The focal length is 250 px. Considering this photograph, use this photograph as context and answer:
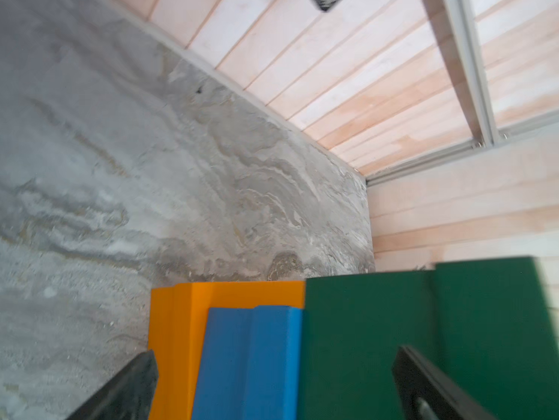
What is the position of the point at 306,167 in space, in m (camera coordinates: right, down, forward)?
(0.069, -0.102, 0.659)

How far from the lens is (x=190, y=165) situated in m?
0.414

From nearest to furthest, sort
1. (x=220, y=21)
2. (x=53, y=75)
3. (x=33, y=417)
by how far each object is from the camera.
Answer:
1. (x=33, y=417)
2. (x=53, y=75)
3. (x=220, y=21)

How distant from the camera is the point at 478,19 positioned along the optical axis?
1.498 feet

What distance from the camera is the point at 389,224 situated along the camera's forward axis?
36.76 inches

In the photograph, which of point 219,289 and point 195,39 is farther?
point 195,39

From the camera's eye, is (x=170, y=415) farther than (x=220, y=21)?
No

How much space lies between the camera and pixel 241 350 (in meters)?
0.211

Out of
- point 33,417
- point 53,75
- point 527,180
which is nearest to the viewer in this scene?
point 33,417

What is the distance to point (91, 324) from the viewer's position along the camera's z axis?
28.0 centimetres

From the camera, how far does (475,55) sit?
0.472 meters

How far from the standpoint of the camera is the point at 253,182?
51.1 cm

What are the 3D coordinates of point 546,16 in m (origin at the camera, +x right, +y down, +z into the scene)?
(0.471, -0.319, 0.458)

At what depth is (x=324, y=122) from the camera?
69.1 centimetres

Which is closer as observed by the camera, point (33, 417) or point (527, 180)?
point (33, 417)

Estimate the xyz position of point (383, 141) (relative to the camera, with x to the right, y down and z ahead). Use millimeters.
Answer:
(319, -195, 784)

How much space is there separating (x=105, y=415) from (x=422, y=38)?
64.0cm

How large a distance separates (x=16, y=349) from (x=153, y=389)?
26.0cm

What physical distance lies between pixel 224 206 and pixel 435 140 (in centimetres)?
70.6

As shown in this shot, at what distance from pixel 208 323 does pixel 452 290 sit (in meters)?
0.213

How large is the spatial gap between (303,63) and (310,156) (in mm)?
221

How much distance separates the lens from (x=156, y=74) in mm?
405

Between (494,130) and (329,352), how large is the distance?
2.647ft
